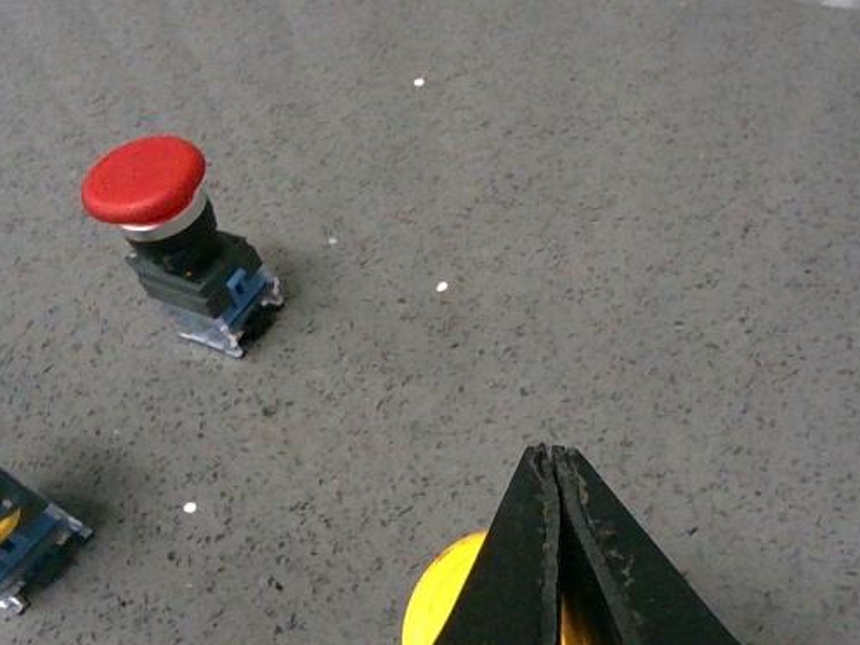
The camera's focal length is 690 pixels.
Prompt: I'm curious how wide the red button at (x=144, y=182) is. (in centimeters)
Response: roughly 3.7 cm

Prompt: Depth reading at the red button at (x=144, y=182), in centimeters?
Response: roughly 20.9 cm

